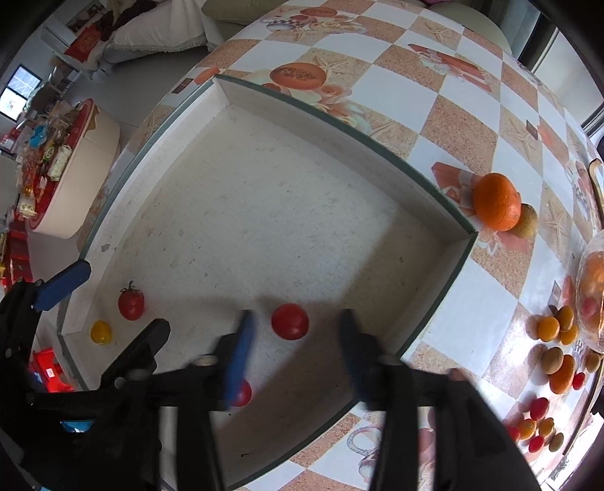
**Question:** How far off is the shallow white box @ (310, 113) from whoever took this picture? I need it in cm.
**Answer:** The shallow white box @ (310, 113) sits about 11.7 centimetres away.

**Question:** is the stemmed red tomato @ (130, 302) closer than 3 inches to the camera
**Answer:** No

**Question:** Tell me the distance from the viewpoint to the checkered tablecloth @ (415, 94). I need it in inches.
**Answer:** The depth is 5.5 inches.

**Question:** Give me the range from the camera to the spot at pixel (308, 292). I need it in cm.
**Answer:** 13.2 centimetres from the camera.

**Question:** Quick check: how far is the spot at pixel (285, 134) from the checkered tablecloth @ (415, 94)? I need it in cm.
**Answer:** About 12.0 centimetres apart.

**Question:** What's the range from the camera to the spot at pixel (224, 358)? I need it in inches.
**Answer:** Estimated at 3.1 inches.

